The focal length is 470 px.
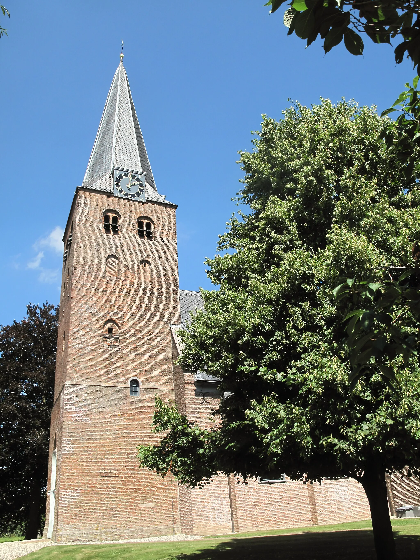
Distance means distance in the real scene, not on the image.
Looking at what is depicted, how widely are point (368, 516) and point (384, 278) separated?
20.7 metres

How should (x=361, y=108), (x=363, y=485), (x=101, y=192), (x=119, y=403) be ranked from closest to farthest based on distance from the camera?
(x=363, y=485) < (x=361, y=108) < (x=119, y=403) < (x=101, y=192)

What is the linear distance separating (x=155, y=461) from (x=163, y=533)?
326 inches

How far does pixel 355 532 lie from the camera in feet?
52.1

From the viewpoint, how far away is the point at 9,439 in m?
27.9

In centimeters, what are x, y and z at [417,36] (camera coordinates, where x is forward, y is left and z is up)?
(288, -128, 150)

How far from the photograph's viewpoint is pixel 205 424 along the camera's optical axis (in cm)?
2062

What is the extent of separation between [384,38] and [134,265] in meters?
21.4

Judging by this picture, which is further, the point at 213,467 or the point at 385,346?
the point at 213,467

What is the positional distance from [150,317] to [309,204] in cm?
1272

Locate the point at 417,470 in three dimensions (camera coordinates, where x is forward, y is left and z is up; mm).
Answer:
(10680, -4740, -4349)

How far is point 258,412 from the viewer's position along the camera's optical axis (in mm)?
9781

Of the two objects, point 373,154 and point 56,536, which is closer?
point 373,154

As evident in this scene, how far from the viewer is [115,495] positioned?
736 inches

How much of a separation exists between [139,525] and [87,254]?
40.1ft

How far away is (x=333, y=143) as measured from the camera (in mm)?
11742

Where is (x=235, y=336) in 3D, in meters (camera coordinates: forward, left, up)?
(10.73, -0.59, -1.29)

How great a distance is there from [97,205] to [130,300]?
18.0 feet

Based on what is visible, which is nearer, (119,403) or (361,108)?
(361,108)

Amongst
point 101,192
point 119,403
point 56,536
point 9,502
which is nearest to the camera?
point 56,536

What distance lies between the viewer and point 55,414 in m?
22.0

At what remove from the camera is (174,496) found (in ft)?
65.6

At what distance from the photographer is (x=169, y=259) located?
25000 millimetres
